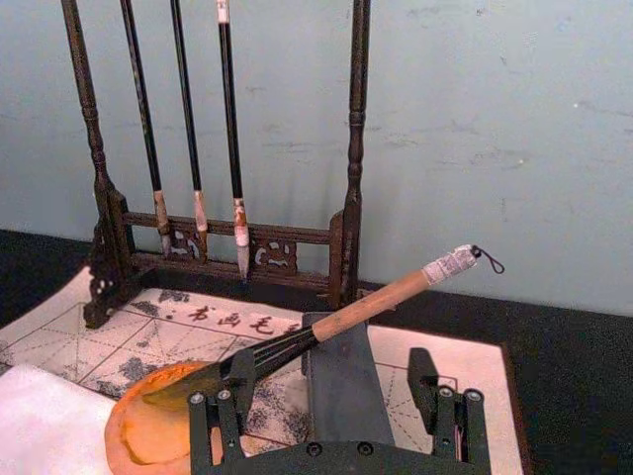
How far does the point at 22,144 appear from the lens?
57.3 centimetres

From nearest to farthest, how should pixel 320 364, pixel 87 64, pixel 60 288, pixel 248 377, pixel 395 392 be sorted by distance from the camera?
pixel 248 377
pixel 320 364
pixel 395 392
pixel 87 64
pixel 60 288

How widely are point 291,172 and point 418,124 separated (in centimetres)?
15.3

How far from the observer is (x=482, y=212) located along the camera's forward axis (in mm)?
409

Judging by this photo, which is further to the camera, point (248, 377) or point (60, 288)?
point (60, 288)

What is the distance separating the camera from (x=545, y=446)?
0.866 feet

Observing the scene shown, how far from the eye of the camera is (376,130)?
0.409 m

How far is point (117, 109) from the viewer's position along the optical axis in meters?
0.498

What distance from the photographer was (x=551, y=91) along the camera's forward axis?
349 millimetres

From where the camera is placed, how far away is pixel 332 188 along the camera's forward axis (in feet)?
1.476

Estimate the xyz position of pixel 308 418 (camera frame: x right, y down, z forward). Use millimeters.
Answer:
(-5, 134, 288)

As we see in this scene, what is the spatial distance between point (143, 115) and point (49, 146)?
329mm

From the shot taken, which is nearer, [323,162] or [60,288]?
[323,162]

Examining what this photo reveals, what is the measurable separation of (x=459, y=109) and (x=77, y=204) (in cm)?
54.4

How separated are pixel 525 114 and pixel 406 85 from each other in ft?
0.374

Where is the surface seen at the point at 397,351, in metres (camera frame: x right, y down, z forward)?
(0.075, 0.103, 0.353)

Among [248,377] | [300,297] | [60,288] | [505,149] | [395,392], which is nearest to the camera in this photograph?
[248,377]

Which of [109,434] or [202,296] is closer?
[109,434]

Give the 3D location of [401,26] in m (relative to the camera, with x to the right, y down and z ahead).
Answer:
(0.082, -0.199, 0.364)

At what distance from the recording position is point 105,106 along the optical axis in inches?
19.75

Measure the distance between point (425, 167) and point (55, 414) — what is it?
15.44 inches

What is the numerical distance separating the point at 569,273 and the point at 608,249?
4.2cm

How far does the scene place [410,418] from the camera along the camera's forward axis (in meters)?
0.286
